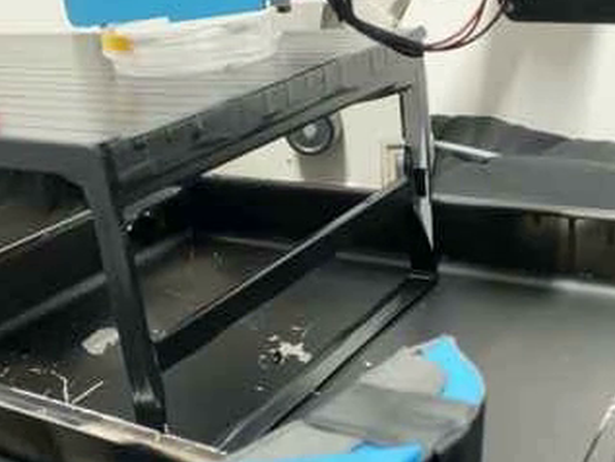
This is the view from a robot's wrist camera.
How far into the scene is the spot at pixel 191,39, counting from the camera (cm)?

I'd say 40.5 cm.

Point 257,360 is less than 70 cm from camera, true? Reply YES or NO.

YES

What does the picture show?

A black rack stands in a large black tray scattered with pale debris, with a blue and grey taped object in the foreground.

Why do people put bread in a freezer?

Freezing bread slows staling and mould, so it keeps for longer.

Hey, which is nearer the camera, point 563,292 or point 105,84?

point 105,84

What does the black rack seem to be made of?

The black rack seems to be made of plastic.

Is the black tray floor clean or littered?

Littered

